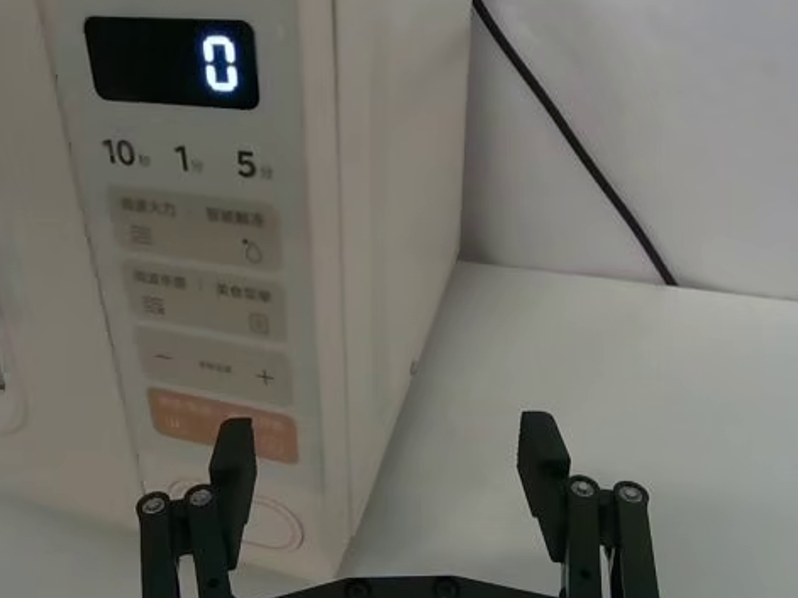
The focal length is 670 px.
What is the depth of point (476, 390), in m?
0.388
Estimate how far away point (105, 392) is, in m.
0.251
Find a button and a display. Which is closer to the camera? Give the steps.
Button: pixel (217, 366), depth ≈ 22.6 cm
Display: pixel (177, 61), depth ≈ 18.2 cm
Compare the depths: 18.2 < 22.6
Closer: display
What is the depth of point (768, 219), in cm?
44.0
